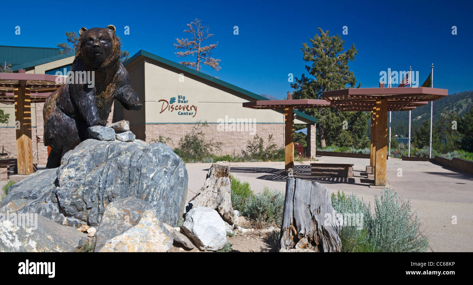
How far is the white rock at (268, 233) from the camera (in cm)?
534.8
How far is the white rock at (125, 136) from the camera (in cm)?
534.4
